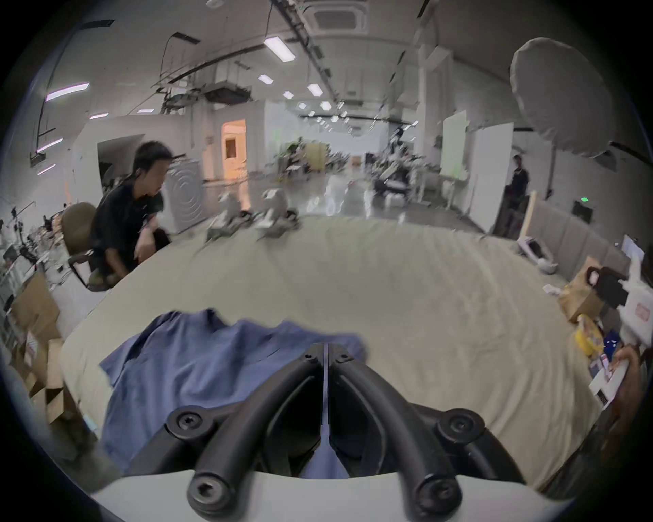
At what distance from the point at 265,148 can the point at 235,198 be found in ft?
20.397

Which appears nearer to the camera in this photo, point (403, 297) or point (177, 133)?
point (403, 297)

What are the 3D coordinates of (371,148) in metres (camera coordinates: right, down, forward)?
(1.560, -3.959, 5.857)

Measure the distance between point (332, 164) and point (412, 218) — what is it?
183.30 inches

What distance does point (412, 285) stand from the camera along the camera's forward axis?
0.490m

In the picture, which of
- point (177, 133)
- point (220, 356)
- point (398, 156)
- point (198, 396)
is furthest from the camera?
point (177, 133)

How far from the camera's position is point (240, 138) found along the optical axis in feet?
17.961

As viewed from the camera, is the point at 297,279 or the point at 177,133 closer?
the point at 297,279

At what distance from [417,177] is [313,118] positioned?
456.3 centimetres

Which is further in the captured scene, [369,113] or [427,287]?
[369,113]

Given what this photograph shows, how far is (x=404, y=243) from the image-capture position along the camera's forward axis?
0.726 meters

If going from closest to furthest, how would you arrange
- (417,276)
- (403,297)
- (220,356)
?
(220,356)
(403,297)
(417,276)

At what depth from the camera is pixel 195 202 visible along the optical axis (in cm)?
198.7

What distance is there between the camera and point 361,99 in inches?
204.17

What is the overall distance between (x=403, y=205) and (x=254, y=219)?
302.4 centimetres

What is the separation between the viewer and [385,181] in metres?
3.595

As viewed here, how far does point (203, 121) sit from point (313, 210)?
5902 millimetres

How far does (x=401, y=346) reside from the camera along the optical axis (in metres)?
0.324

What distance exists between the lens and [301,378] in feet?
0.238

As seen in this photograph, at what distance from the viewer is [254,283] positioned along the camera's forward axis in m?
0.474

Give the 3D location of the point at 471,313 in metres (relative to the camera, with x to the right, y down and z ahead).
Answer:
(0.371, 0.130, 0.392)

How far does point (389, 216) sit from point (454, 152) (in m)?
2.248

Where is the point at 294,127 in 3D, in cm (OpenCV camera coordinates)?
(-116.7, -493.8, 592.1)
